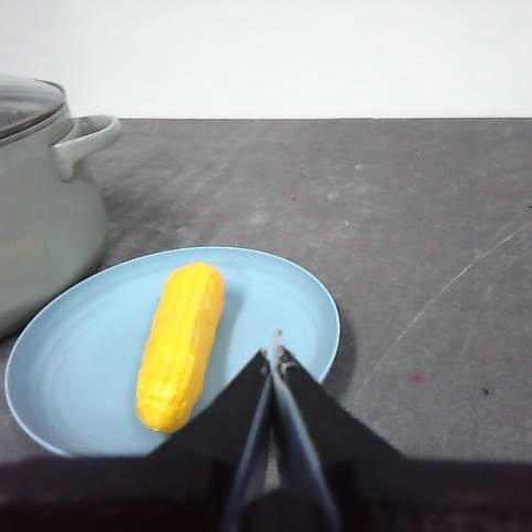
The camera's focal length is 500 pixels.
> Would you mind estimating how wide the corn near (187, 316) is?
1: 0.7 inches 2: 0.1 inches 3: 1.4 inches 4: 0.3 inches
3
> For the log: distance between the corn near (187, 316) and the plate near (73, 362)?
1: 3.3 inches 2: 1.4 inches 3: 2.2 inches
1
